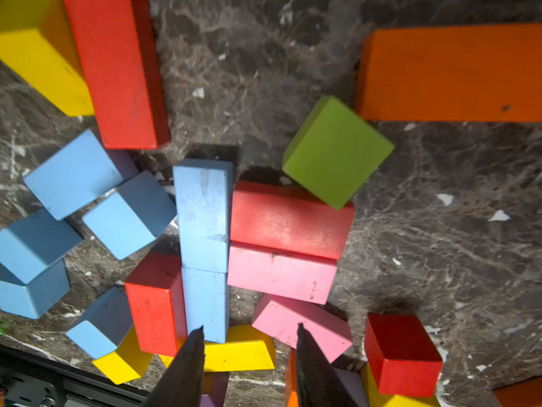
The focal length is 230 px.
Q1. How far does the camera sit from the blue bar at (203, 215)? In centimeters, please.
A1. 12.0 cm

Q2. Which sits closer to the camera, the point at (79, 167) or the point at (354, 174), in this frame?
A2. the point at (354, 174)

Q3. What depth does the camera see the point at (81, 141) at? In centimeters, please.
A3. 10.7 cm

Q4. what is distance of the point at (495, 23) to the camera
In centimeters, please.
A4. 9.8 cm

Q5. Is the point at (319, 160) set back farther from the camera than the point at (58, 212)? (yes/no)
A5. no

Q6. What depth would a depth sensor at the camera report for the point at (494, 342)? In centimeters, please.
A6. 16.0 cm

